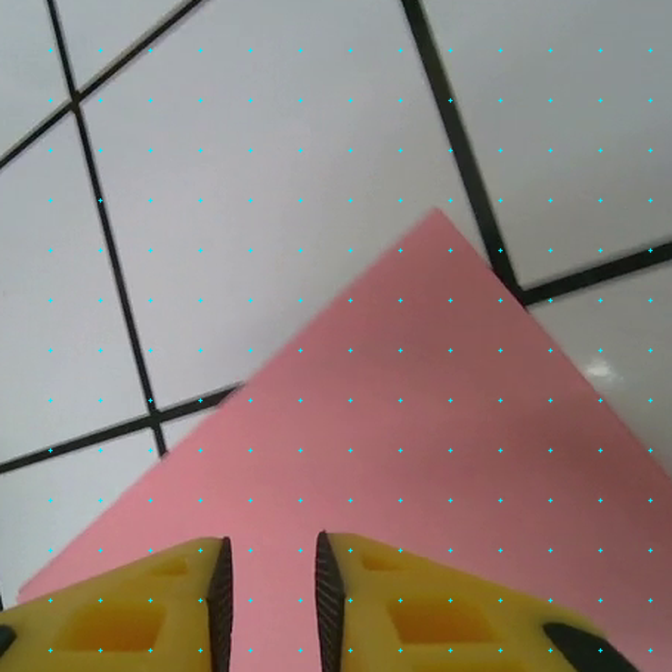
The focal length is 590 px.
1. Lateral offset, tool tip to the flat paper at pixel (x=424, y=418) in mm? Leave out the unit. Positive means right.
32
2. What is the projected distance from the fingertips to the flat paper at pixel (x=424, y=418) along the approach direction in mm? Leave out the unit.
36
